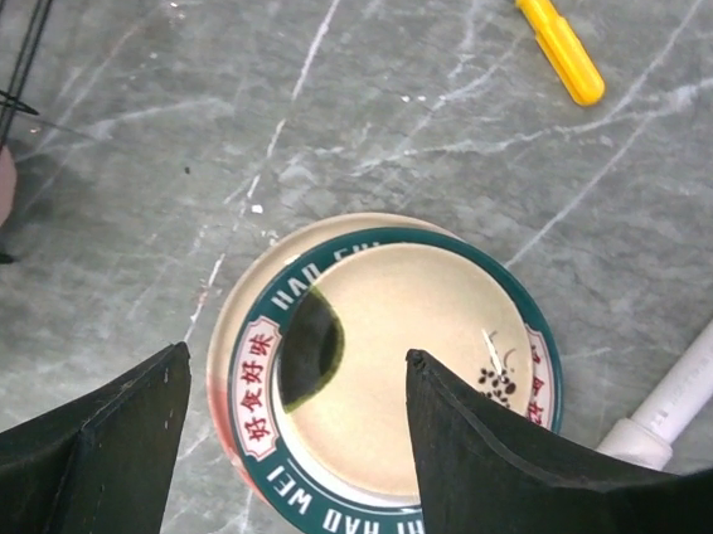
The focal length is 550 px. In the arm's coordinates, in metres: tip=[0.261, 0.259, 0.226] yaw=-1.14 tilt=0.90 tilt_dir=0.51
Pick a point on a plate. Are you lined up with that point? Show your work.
Plate: pixel (362, 520)
Going straight down, the gripper lands at: (338, 326)
Error right in the picture ≈ 0.014 m
Error up in the picture ≈ -0.120 m
Picture right, in the arm's axes = (cos(yaw), sin(yaw)) = (cos(-1.14), sin(-1.14)) = (0.418, -0.909)
Picture up, in the arm's axes = (-sin(yaw), cos(yaw)) = (0.909, 0.418)
Move = error right * picture right + error up * picture up = 0.014 * (0.418, -0.909) + (-0.120) * (0.909, 0.418) = (-0.103, -0.063) m
Target = tip + move = (0.261, 0.259) + (-0.103, -0.063) = (0.158, 0.196) m
Distance to move = sqrt((-0.103)^2 + (-0.063)^2) = 0.121 m
Lined up (within 0.02 m)? 0.121 >= 0.02, so no
